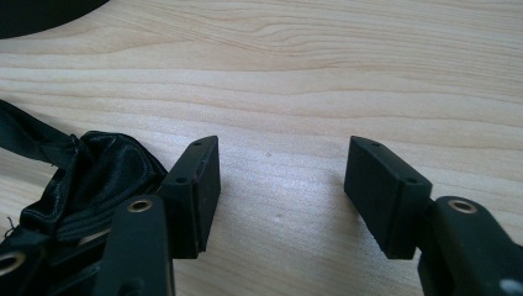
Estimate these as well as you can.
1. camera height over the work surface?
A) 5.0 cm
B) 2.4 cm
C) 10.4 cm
C
